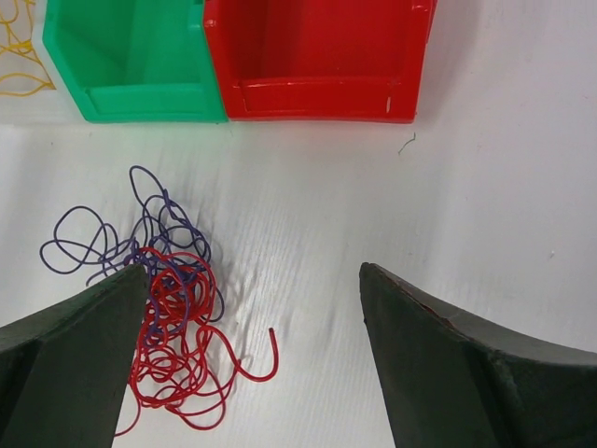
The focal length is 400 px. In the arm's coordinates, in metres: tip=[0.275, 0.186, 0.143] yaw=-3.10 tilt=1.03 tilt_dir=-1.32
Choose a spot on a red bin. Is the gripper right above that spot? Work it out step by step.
Red bin: at (318, 58)
Where the gripper would land: (317, 270)
Gap right in the picture ≈ 0.004 m
Gap up in the picture ≈ 0.149 m
Picture right, in the arm's axes = (cos(yaw), sin(yaw)) = (cos(-3.10), sin(-3.10)) = (-0.999, -0.042)
Picture up, in the arm's axes = (-sin(yaw), cos(yaw)) = (0.042, -0.999)
Move = gap right · picture right + gap up · picture up = 0.004 · (-0.999, -0.042) + 0.149 · (0.042, -0.999) = (0.002, -0.149) m
New position = tip + move = (0.275, 0.186) + (0.002, -0.149) = (0.277, 0.037) m
Distance to move = √(0.002² + (-0.149)²) = 0.149 m
Lined up (within 0.02 m)? 0.149 ≥ 0.02, so no
